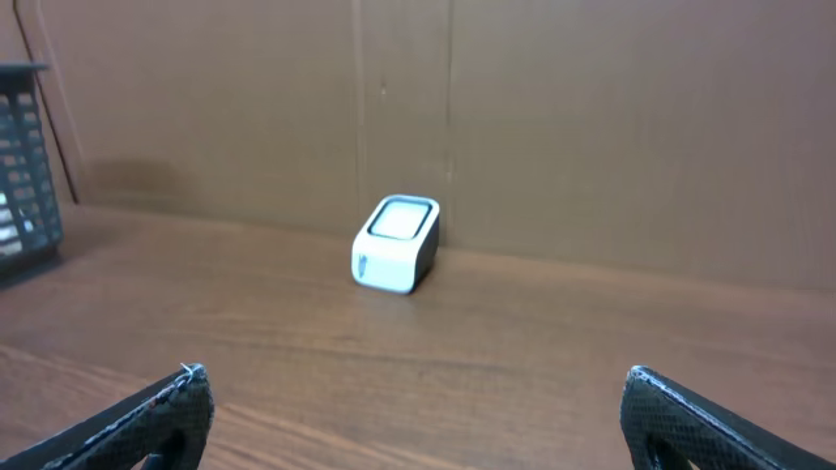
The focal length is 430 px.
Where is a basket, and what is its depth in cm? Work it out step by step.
Location: (30, 221)
Endpoints: (31, 64), (31, 264)
Span in pixels = 264 - 64 = 200 px
Real span ≈ 26.5 cm
Depth = focal length × real span / span in pixels = 430 × 26.5 / 200 = 57.0 cm
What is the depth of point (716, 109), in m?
0.502
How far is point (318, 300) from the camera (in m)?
0.531
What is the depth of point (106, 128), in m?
0.839
